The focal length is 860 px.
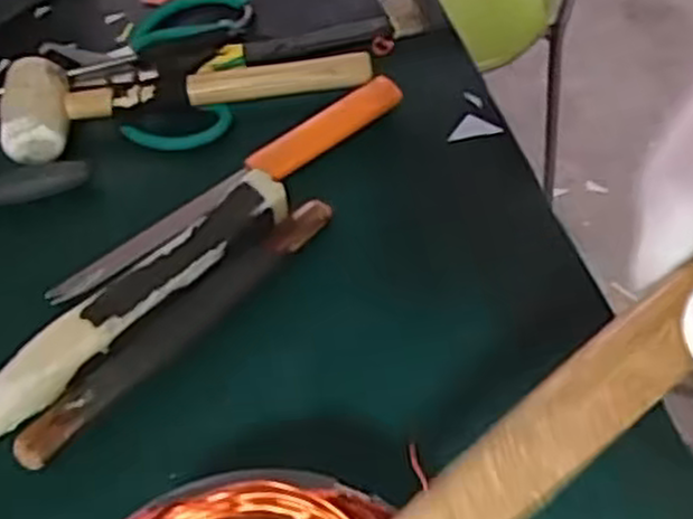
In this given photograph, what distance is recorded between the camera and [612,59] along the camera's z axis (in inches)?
69.66

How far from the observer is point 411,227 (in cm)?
55.9

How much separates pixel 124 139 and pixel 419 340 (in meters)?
0.26

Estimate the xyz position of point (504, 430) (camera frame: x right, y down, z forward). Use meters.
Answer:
(0.045, 0.049, 0.247)

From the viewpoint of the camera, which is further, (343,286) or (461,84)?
(461,84)

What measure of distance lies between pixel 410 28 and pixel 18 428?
1.349 ft

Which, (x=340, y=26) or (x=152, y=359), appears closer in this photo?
(x=152, y=359)

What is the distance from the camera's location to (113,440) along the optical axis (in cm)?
47.9

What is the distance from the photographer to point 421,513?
24.5cm

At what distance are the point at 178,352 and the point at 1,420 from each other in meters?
0.10

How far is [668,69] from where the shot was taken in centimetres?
184.9

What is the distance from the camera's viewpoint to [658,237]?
262 mm

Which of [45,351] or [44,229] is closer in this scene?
[45,351]

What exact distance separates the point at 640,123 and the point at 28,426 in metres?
1.67

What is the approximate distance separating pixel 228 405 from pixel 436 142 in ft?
0.79

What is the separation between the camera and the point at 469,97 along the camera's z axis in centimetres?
63.1

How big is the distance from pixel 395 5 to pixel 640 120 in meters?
1.31

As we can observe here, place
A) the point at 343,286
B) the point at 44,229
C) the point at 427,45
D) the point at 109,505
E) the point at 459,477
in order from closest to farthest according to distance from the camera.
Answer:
the point at 459,477 < the point at 109,505 < the point at 343,286 < the point at 44,229 < the point at 427,45

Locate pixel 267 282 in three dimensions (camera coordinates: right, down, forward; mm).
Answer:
(-48, 14, 524)

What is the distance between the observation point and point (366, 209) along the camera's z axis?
1.858 ft

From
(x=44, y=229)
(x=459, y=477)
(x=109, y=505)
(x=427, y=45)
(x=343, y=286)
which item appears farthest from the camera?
(x=427, y=45)

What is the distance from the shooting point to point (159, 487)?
18.65 inches

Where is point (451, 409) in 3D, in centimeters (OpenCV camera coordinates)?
(5.9, 8.4, 48.3)
